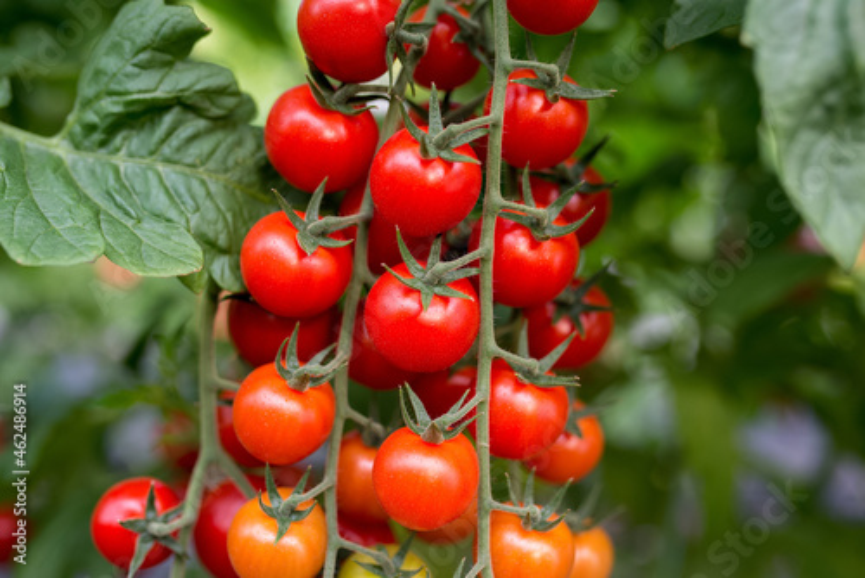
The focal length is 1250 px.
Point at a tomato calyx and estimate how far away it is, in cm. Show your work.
Pixel: (556, 77)
Opposite edges: (516, 61), (611, 96)
Size in pixels = sqrt((611 - 516)**2 + (96 - 61)**2) = 101 px
Physical size ~ 2.6 cm
Depth = focal length * physical size / size in pixels = 1250 * 2.6 / 101 = 32.2 cm
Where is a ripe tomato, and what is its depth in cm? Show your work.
Pixel: (421, 326)
Opposite edges: (364, 312), (476, 336)
Size in pixels = sqrt((476 - 364)**2 + (336 - 312)**2) = 115 px
Physical size ~ 2.9 cm
Depth = focal length * physical size / size in pixels = 1250 * 2.9 / 115 = 31.5 cm
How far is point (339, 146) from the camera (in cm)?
34.3
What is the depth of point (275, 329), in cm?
35.4
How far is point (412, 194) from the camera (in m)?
0.31
